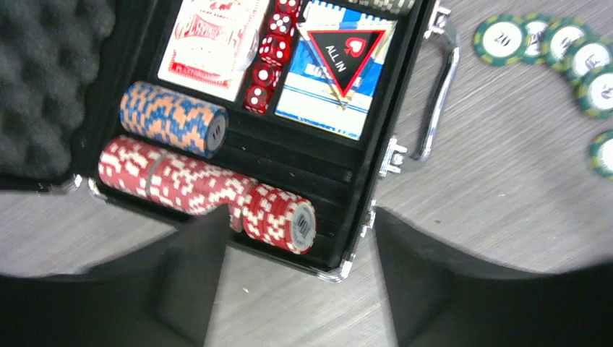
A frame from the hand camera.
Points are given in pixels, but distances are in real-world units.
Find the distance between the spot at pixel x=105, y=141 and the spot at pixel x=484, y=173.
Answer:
289mm or so.
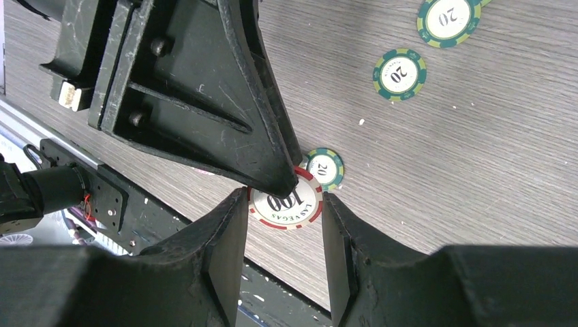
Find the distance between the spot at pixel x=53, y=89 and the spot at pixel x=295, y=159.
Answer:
99mm or so.
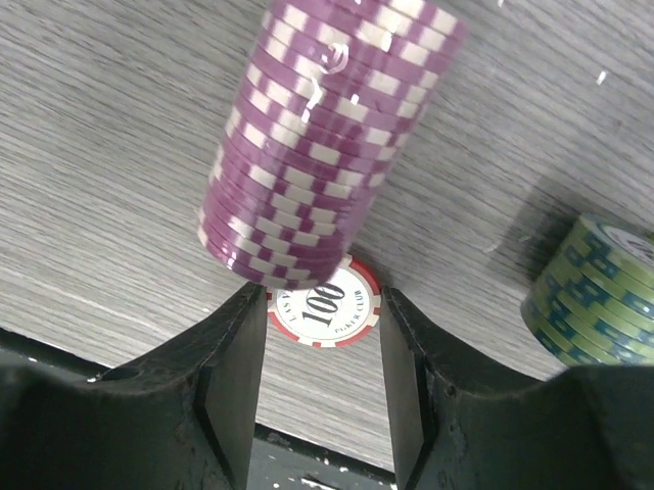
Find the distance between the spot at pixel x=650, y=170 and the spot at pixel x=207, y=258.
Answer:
139mm or so.
